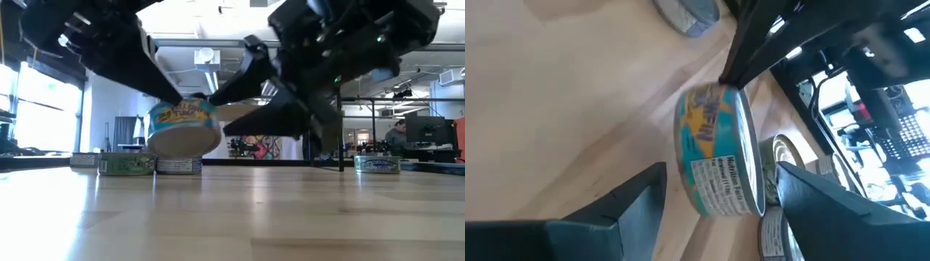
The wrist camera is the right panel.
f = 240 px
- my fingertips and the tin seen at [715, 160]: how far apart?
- About 0.7 centimetres.
